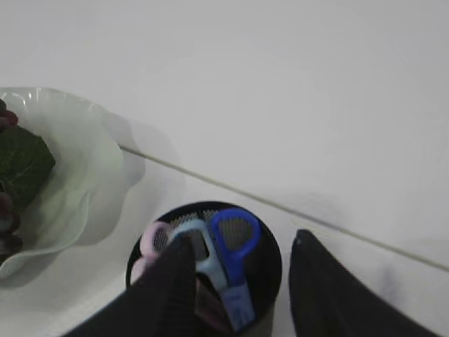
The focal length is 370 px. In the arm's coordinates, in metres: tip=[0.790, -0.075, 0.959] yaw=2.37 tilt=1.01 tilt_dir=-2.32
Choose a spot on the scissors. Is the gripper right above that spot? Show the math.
Scissors: at (228, 256)
Where the gripper would land: (243, 306)
Error right in the picture ≈ -0.007 m
Error up in the picture ≈ 0.022 m
Picture right, in the arm's axes = (cos(yaw), sin(yaw)) = (cos(2.37), sin(2.37)) = (-0.717, 0.697)
Picture up, in the arm's axes = (-sin(yaw), cos(yaw)) = (-0.697, -0.717)
Move = error right × picture right + error up × picture up = -0.007 × (-0.717, 0.697) + 0.022 × (-0.697, -0.717) = (-0.010, -0.021) m
Goal = tip + move = (0.790, -0.075) + (-0.010, -0.021) = (0.780, -0.096) m
Distance to move = √((-0.010)² + (-0.021)²) = 0.023 m
Lined up (within 0.02 m)? 0.023 ≥ 0.02, so no
